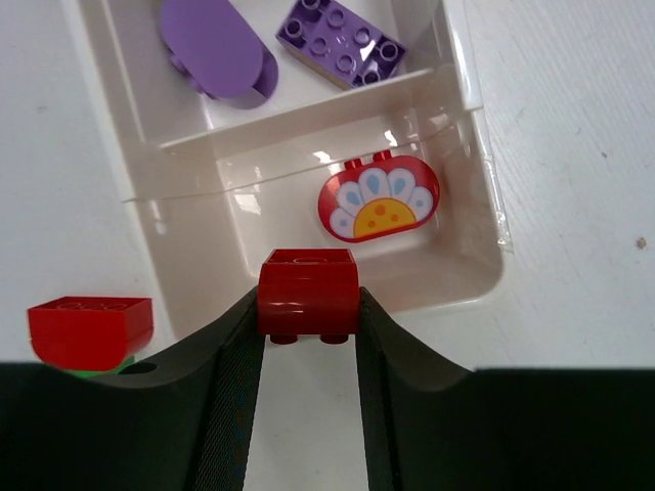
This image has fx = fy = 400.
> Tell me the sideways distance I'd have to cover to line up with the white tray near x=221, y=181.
Left 59 millimetres
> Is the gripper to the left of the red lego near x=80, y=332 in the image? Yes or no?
No
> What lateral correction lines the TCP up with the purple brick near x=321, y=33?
Right 2 millimetres
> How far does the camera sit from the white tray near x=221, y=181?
~245 millimetres
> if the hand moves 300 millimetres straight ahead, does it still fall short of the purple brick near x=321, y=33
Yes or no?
No
